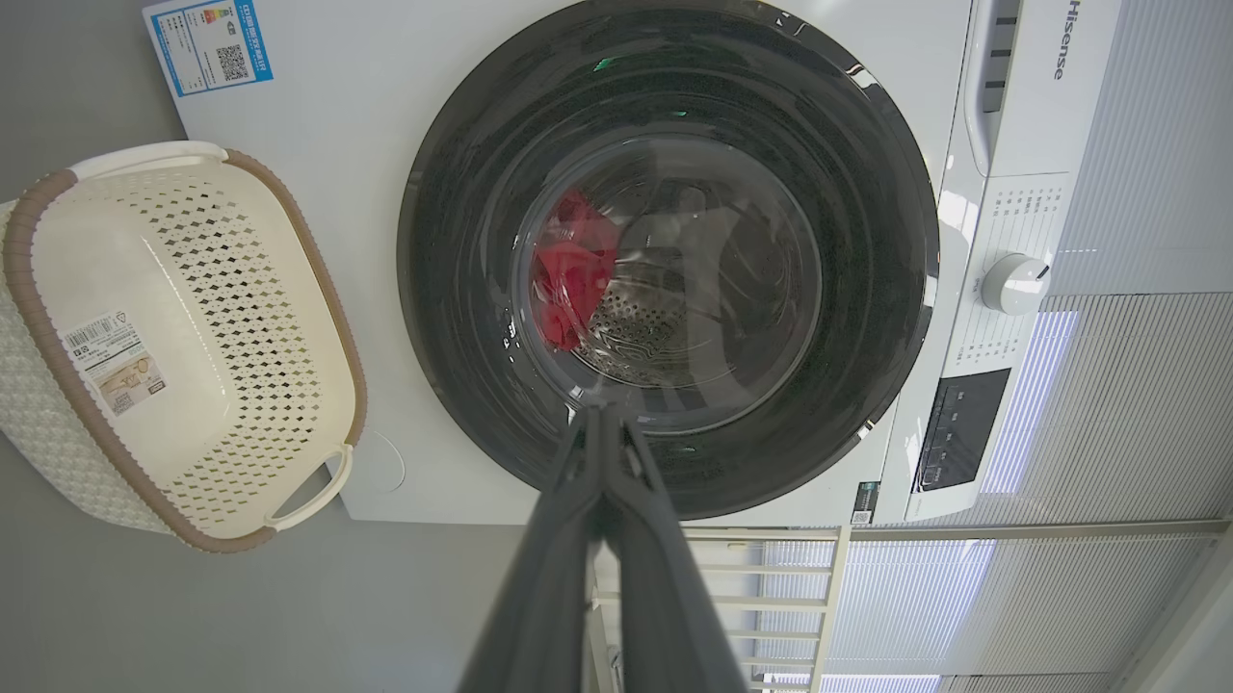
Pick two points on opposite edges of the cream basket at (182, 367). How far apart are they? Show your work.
Physical size: about 25.6 cm
Edge pixels: (182, 141), (182, 539)
Apparent size = 539 - 141 = 398 px
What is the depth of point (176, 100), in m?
0.382
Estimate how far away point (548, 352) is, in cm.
49.4
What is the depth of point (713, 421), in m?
0.468
